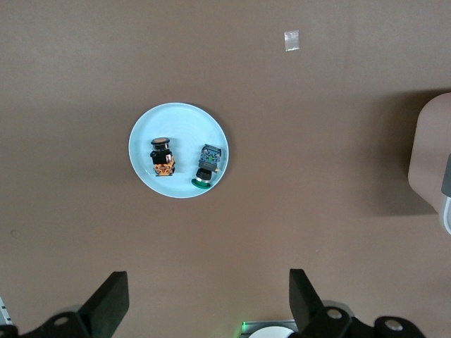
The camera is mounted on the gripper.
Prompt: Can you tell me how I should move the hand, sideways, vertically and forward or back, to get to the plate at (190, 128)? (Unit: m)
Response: 0.059 m left, then 0.112 m up, then 0.352 m forward

